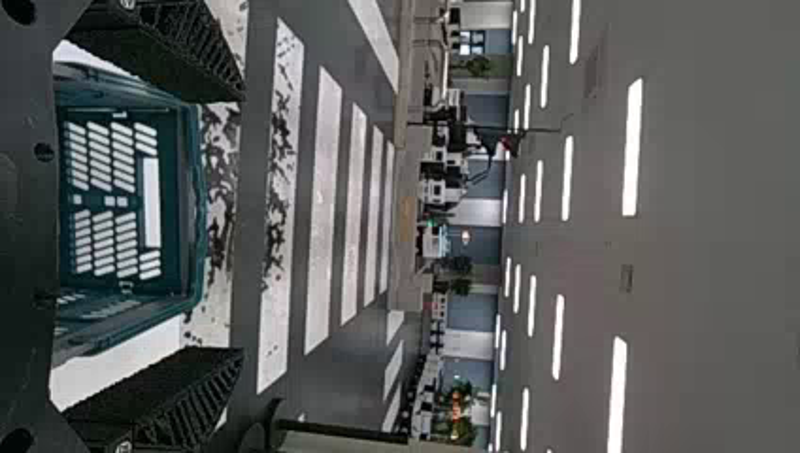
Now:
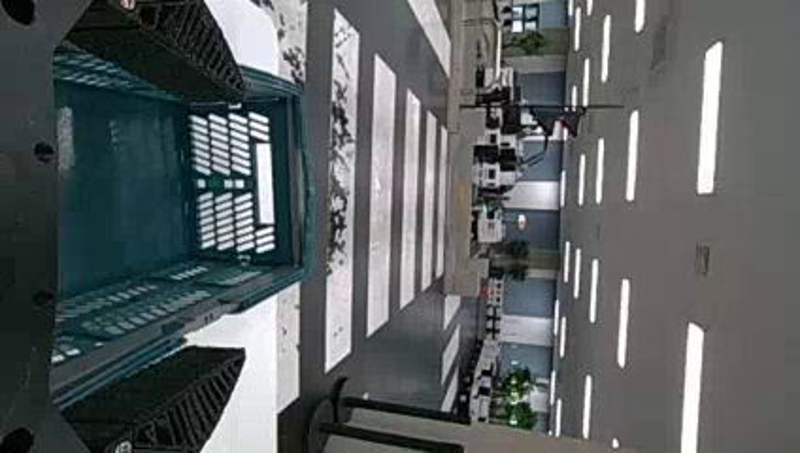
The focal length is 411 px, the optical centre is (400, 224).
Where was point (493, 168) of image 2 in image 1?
[438, 185]
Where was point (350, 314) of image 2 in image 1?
[286, 331]
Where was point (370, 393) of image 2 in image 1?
[307, 414]
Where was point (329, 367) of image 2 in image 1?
[261, 387]
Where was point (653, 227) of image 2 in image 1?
[585, 246]
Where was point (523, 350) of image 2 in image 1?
[465, 364]
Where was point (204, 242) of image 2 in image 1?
[79, 266]
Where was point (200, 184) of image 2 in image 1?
[76, 200]
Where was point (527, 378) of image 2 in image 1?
[468, 392]
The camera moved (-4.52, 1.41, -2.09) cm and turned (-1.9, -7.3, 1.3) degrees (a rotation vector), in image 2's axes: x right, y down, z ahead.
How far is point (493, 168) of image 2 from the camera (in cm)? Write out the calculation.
Match in image 1: (438, 185)
Lens distortion: small
Without the rotation = (438, 185) rotated by (1.9, 7.3, -1.3) degrees = (491, 169)
Parallax in x = 491 - 493 = -2 px, too small to triangulate
Depth by eye: about 904.5 cm
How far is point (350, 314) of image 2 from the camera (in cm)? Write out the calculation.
Match in image 1: (286, 331)
Lens distortion: small
Without the rotation = (286, 331) rotated by (1.9, 7.3, -1.3) degrees = (344, 316)
Parallax in x = 344 - 350 = -6 px, too small to triangulate
Depth by eye: about 293.6 cm
